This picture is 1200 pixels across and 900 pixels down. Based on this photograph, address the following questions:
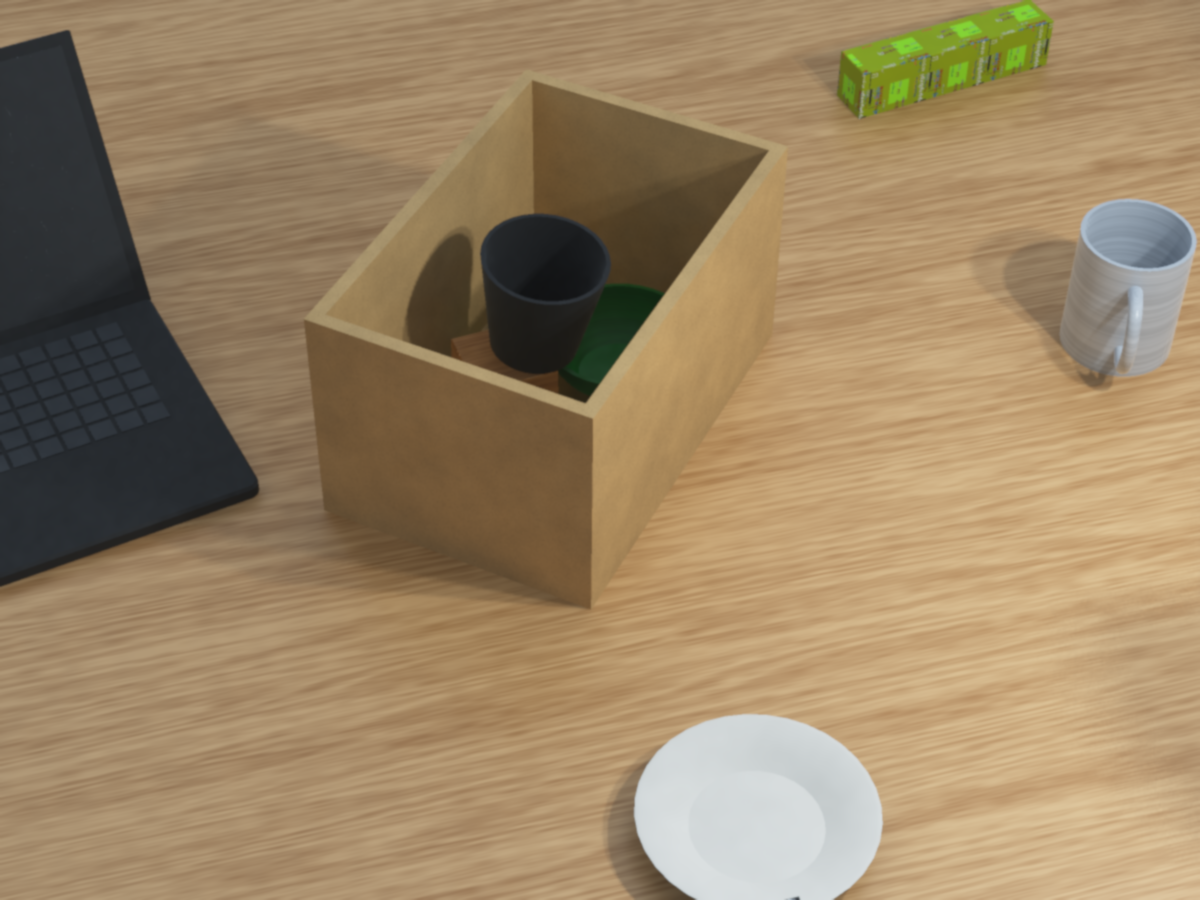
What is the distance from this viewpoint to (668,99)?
1.87 metres

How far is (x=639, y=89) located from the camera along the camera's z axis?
6.163 ft

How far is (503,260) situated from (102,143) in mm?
322

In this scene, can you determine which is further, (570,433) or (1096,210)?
(1096,210)

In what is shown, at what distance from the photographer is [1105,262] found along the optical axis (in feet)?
5.16

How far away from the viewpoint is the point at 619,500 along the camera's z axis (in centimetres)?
144.8

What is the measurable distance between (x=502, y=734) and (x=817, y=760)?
19.3cm

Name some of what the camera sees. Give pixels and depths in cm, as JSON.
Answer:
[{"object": "box", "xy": [944, 58], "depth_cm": 184.9}, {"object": "plate", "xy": [758, 811], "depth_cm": 134.9}]

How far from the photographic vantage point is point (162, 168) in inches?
70.69

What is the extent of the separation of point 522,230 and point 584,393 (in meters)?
0.13

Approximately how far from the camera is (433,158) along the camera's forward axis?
180.8 centimetres

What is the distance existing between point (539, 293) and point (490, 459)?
188 millimetres

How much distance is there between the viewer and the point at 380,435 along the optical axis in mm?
1450

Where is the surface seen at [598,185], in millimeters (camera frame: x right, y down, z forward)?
(-1, -190, 1630)

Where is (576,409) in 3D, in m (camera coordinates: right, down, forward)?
(-0.014, -0.024, 1.354)

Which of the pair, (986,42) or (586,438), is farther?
(986,42)

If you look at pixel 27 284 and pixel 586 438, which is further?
pixel 27 284

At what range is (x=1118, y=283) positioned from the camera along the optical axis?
62.07 inches
